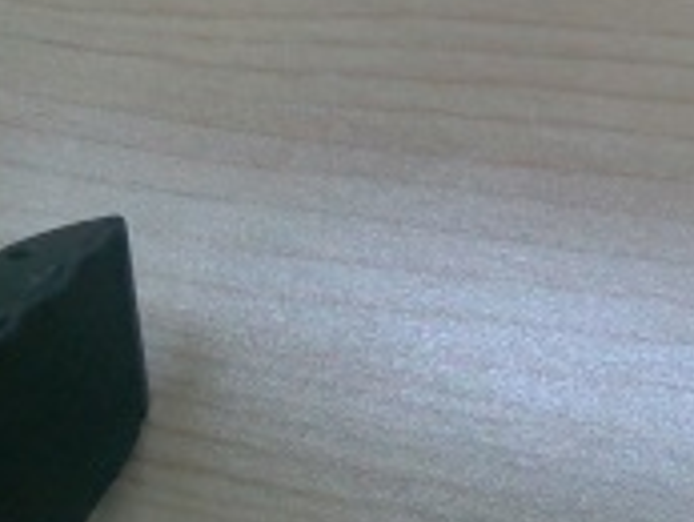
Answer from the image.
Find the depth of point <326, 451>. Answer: Roughly 10.2 centimetres
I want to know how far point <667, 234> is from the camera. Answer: Roughly 10.5 centimetres
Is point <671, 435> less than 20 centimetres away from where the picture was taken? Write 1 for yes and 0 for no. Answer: 1
